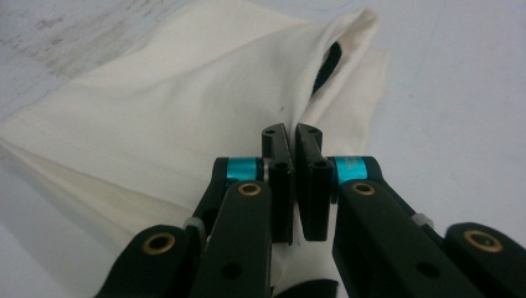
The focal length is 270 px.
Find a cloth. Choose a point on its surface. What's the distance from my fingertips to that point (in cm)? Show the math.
Where the fingertips would meet: at (283, 164), depth ≈ 11.2 cm
Cloth: at (117, 143), depth ≈ 15.9 cm
Ahead = object depth - fingertip depth = 15.9 - 11.2 = 4.7 cm
Right of the fingertips ≈ -9.5 cm
Down from the fingertips ≈ -1.0 cm
Straight-line distance = √(ahead² + right² + down²) = √(4.7² + (-9.5)² + (-1.0)²) = 10.6 cm
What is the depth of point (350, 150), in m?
0.148
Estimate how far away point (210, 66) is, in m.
0.178
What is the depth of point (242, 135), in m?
0.150
